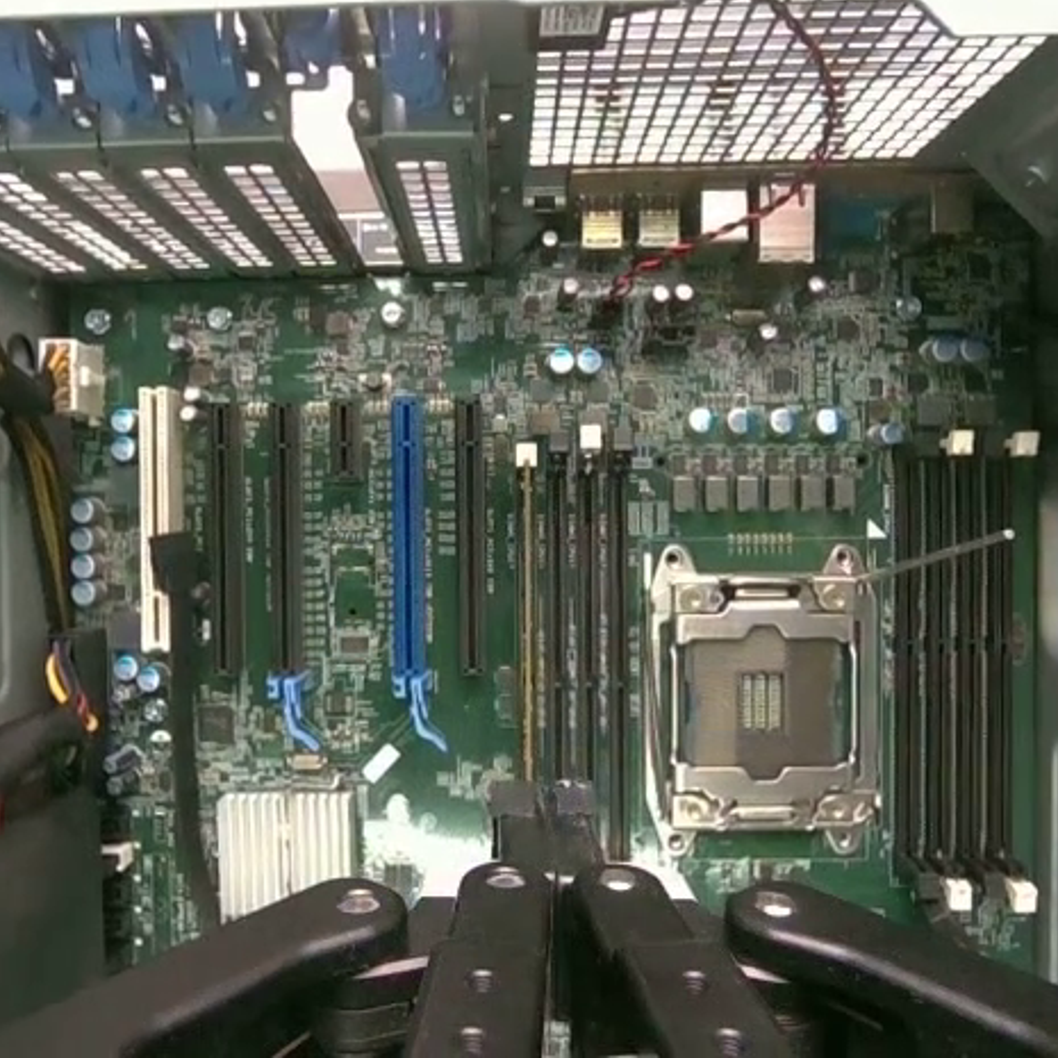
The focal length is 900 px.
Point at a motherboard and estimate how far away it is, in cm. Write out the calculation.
Location: (535, 524)
Edges: (76, 576), (1031, 576)
Size in pixels = 1031 - 76 = 955 px
Actual size ~ 31.5 cm
Distance = focal length * actual size / size in pixels = 900 * 31.5 / 955 = 29.7 cm
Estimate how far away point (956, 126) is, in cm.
23.4
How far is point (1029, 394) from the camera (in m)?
0.292
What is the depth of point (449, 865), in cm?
29.9
